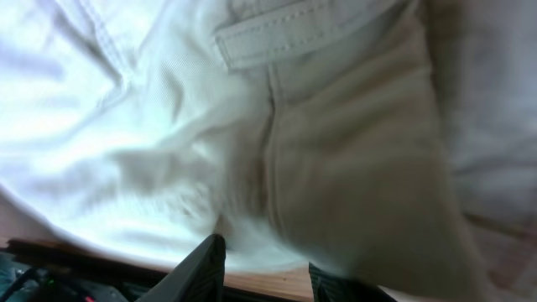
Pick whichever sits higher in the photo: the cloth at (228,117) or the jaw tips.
the cloth at (228,117)

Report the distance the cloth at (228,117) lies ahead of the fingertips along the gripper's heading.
~6.9 centimeters

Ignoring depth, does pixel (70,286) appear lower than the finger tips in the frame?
yes

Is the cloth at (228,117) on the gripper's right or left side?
left

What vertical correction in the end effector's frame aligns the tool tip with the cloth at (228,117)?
up 2.6 centimeters

